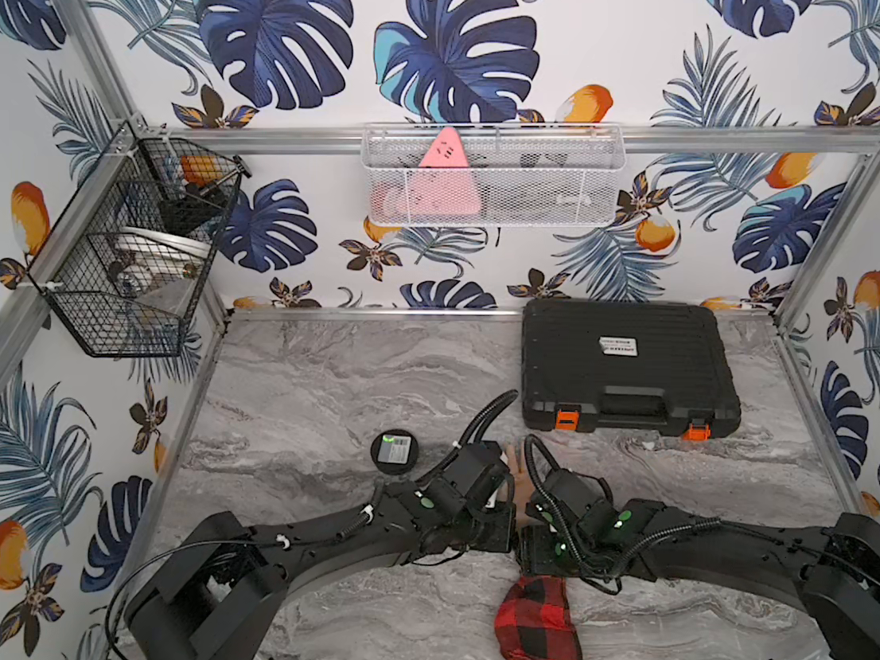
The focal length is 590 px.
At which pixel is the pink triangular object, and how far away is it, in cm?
(443, 186), 88.9 cm
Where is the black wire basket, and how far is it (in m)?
(122, 272), 0.852 m
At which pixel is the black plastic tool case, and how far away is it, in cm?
(648, 367), 106.5 cm
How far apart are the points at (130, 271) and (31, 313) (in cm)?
16.6
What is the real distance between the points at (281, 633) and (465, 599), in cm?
26.6
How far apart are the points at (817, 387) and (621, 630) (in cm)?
66.5
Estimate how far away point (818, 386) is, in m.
1.172
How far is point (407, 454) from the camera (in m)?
1.008
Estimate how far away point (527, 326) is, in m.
1.157
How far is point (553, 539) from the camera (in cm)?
79.3
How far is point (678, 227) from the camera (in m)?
1.118
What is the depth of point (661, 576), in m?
0.611
